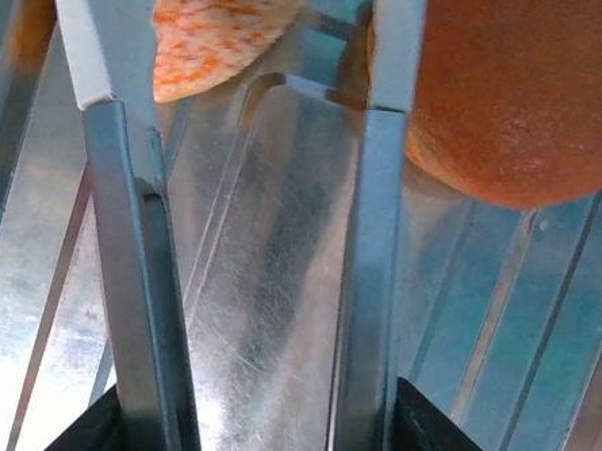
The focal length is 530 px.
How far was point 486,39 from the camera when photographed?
14.4 centimetres

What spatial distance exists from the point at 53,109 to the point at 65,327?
73 millimetres

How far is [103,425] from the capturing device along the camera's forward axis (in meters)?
0.073

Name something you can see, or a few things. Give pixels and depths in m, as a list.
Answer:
- round bun (551, 53): 0.143 m

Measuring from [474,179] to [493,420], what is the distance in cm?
10.0

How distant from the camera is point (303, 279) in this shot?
0.612 feet

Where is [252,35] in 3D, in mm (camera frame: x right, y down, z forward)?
(-15, -56, 155)

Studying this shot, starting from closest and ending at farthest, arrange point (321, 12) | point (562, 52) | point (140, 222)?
point (140, 222) → point (562, 52) → point (321, 12)

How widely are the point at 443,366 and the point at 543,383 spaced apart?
0.041 m

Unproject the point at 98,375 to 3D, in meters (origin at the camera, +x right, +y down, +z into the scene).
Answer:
(-0.070, 0.052, 0.177)

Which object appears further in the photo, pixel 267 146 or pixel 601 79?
pixel 267 146

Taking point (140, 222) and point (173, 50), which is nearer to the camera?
point (140, 222)

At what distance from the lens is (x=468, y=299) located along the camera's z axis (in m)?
0.198

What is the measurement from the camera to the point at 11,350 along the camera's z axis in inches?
6.72

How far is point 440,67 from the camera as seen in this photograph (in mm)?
148

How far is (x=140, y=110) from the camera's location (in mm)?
83

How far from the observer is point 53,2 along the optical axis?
6.33 inches

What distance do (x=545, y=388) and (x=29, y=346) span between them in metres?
0.189
